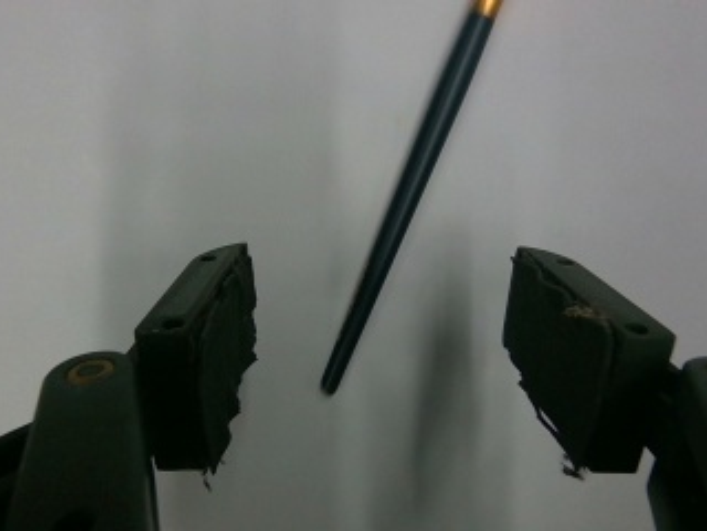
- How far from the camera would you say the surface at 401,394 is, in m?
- I'd say 0.135 metres.
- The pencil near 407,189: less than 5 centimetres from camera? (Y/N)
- N
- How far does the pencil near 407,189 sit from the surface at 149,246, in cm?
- Estimated: 7.9 centimetres.
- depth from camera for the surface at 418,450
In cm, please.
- Its depth is about 13.5 centimetres.
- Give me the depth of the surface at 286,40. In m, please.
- I'd say 0.137 metres.
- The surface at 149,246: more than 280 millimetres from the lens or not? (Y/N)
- N
